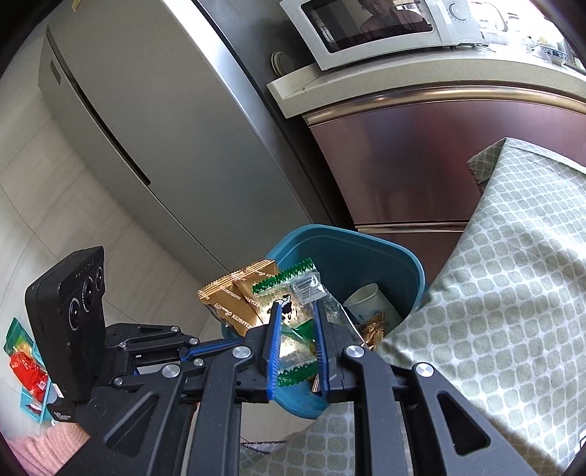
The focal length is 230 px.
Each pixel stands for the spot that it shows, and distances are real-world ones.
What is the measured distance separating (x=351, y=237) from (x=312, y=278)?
14.9 centimetres

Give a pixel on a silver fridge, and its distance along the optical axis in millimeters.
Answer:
(163, 125), 430 millimeters

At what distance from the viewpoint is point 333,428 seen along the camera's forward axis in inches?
3.58

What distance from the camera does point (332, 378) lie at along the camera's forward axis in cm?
6.5

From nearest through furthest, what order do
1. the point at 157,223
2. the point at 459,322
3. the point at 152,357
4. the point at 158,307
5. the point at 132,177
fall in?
the point at 459,322 → the point at 152,357 → the point at 132,177 → the point at 157,223 → the point at 158,307

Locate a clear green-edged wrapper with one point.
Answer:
(294,293)

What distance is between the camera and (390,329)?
0.254 m

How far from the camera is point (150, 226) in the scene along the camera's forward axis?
3.114 ft

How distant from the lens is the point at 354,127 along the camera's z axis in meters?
0.399

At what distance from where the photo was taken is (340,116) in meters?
0.392

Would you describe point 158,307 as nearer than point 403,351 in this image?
No

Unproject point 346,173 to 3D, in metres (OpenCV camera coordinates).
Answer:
(0.119, -0.147, 0.498)

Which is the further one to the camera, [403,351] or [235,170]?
[235,170]

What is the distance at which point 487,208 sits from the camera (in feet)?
0.431

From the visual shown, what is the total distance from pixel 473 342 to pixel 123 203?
1238 millimetres

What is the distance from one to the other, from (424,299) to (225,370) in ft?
0.398

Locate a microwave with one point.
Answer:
(383, 28)

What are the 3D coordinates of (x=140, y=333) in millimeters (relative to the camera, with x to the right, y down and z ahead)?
(-138, 83, 160)

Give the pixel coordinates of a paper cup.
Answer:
[366,302]

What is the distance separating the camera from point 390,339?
0.385 ft

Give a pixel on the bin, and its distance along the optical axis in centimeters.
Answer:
[368, 251], 25.3 centimeters

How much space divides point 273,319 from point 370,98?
0.404 m
